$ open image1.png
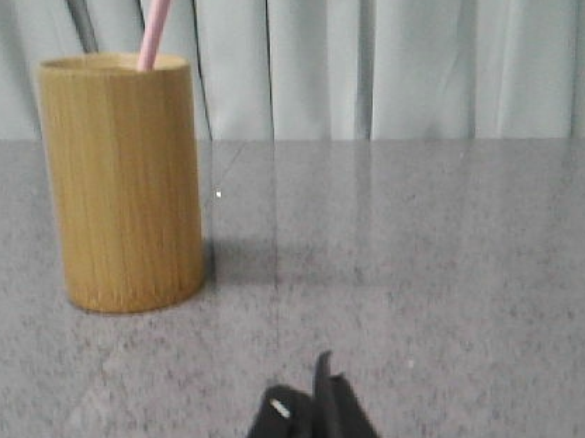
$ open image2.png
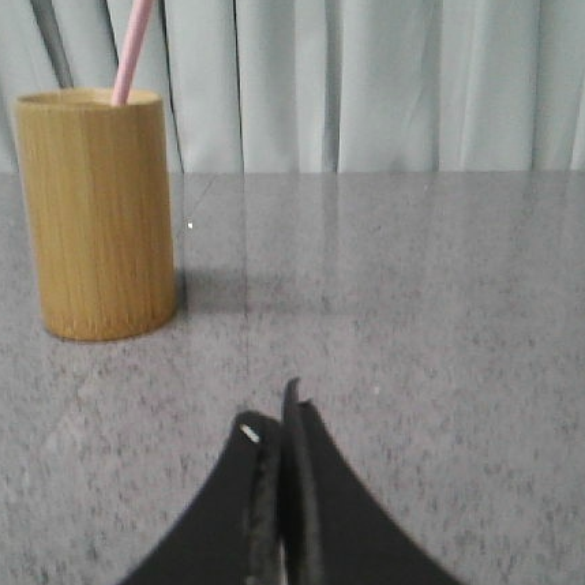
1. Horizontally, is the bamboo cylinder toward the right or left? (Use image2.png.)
left
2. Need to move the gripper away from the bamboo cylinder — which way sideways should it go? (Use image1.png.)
right
